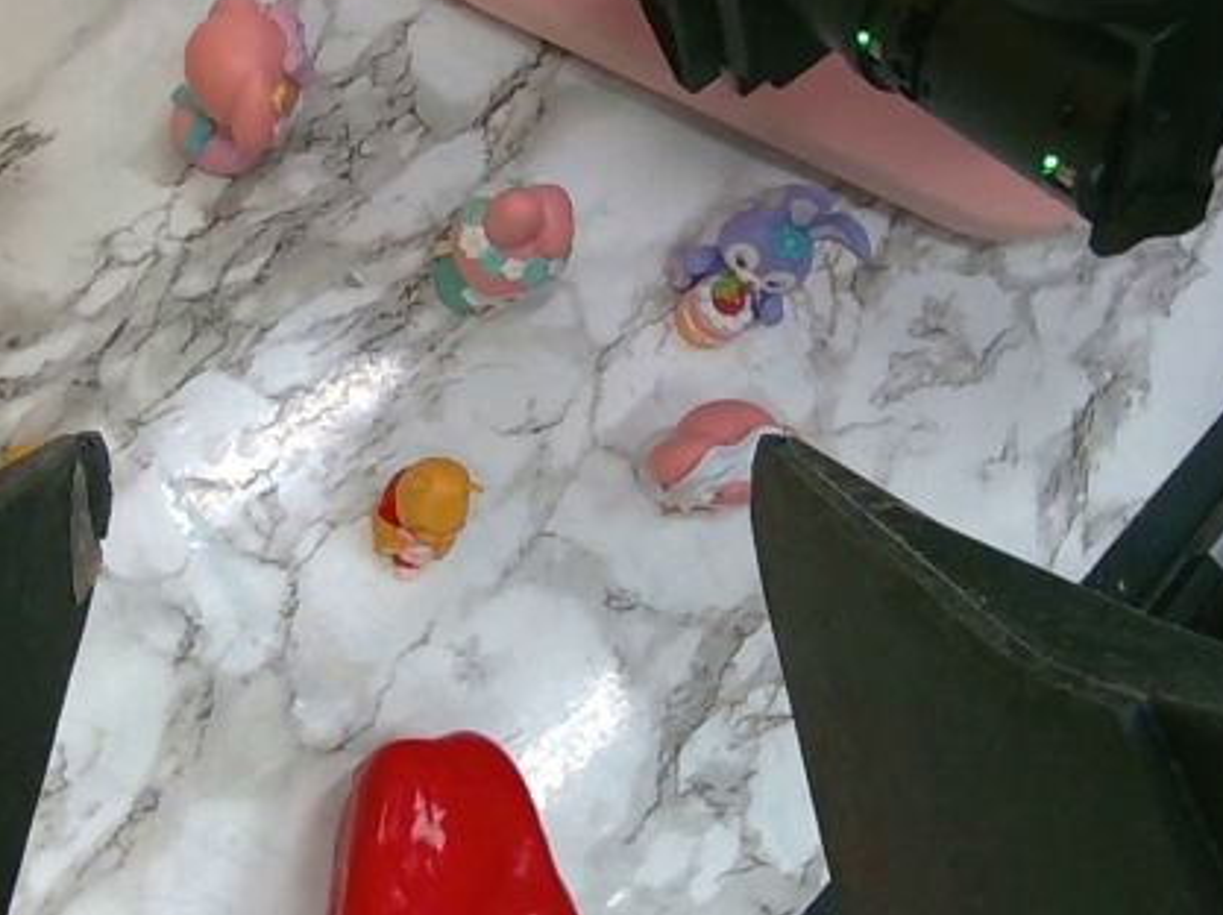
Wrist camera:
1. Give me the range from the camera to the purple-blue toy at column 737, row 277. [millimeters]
The depth is 439 mm.
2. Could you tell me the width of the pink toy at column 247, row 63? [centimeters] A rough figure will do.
My estimate is 4 cm.
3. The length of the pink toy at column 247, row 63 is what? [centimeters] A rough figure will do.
Looks like 6 cm.
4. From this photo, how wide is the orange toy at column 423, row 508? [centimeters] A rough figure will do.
Maybe 3 cm.
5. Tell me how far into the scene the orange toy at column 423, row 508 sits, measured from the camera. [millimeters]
I'd estimate 362 mm.
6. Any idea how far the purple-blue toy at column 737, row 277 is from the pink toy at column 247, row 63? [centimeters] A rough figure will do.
About 20 cm.
